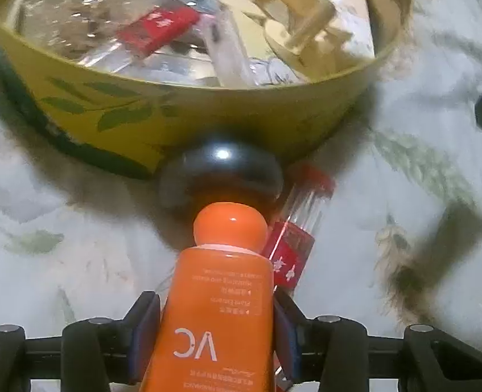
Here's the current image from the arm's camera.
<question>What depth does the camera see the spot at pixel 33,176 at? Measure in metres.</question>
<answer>0.208m.</answer>
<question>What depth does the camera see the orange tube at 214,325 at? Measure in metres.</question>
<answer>0.124m.</answer>
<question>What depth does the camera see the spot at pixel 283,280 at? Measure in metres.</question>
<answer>0.208m.</answer>
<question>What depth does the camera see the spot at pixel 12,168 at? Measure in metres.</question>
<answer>0.205m.</answer>
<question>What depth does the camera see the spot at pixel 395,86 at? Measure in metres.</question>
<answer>0.284m.</answer>
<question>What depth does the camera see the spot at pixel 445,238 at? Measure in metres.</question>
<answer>0.240m.</answer>
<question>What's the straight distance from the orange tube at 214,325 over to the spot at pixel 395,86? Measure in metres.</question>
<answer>0.231m.</answer>
